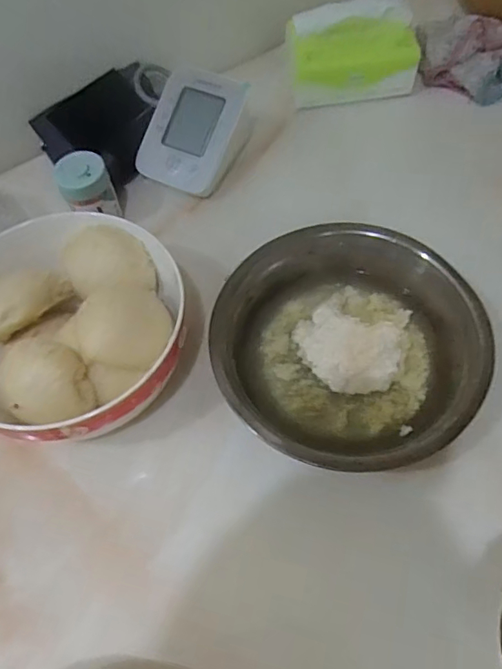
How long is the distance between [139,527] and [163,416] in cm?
9.5

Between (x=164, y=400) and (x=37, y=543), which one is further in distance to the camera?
(x=164, y=400)

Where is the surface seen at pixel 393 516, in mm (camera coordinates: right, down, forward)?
(113, 144, 407)

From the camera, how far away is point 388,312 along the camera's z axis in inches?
19.01

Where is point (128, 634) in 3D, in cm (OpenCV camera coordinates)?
(-9.0, 22.1, 37.8)

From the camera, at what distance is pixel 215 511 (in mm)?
416

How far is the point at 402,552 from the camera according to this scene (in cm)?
39.6

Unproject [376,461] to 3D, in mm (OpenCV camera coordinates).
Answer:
(91, 92, 371)

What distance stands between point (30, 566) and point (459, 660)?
1.063 ft

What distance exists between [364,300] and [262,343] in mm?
107

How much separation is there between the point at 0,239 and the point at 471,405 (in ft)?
1.362

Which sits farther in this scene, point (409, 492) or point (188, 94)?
point (188, 94)

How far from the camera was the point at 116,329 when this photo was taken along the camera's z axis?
1.330ft

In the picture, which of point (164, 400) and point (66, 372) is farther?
point (164, 400)

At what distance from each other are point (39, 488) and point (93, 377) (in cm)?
10.6

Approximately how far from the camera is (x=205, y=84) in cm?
55.8

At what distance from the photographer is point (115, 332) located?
0.405 metres

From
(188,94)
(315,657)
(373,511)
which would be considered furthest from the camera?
(188,94)

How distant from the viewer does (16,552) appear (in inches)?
16.09

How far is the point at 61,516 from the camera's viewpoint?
0.416 meters

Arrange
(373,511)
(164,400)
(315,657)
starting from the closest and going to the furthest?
1. (315,657)
2. (373,511)
3. (164,400)

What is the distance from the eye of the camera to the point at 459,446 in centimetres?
42.6

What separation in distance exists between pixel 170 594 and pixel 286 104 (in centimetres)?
54.2
